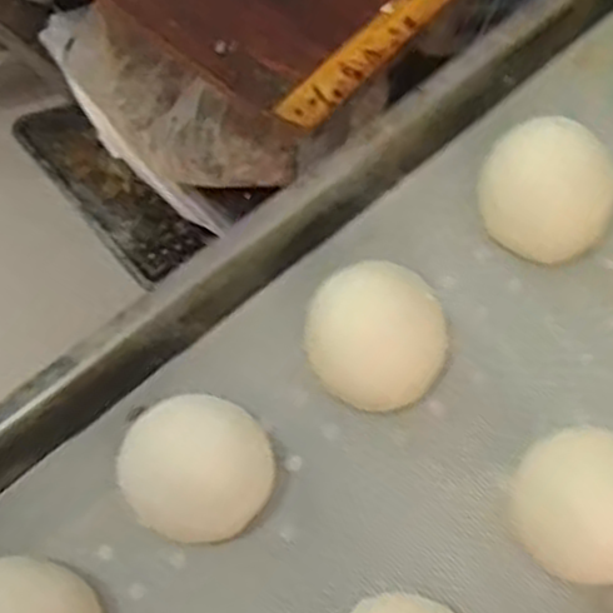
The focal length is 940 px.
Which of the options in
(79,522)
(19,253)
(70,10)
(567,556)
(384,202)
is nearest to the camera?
(567,556)

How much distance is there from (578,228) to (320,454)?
0.175m

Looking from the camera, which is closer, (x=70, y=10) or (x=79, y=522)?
(x=79, y=522)

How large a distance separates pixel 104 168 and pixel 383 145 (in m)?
1.127

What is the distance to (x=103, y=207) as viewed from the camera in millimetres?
1504

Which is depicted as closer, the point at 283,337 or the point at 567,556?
the point at 567,556

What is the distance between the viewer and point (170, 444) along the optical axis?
42.7cm

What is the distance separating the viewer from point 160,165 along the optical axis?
1.214m

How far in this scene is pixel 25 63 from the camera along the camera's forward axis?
5.380 ft

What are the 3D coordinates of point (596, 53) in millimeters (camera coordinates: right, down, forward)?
(162, -141, 526)

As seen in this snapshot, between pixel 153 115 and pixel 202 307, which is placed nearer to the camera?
pixel 202 307

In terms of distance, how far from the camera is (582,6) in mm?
511

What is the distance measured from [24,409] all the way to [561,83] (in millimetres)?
331

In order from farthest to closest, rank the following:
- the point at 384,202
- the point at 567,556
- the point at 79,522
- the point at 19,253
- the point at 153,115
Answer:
the point at 19,253
the point at 153,115
the point at 384,202
the point at 79,522
the point at 567,556

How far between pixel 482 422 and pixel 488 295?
67 millimetres

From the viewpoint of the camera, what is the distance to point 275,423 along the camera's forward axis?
1.538 feet

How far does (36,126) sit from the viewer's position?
1532mm

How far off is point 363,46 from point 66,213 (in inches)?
45.80

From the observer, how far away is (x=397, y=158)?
19.36 inches

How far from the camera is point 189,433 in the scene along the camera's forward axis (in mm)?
429

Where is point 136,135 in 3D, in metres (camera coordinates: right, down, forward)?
(-0.210, -0.211, 1.207)

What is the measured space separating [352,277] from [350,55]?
1.537 feet

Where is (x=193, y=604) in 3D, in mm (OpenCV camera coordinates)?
(-54, 141, 441)
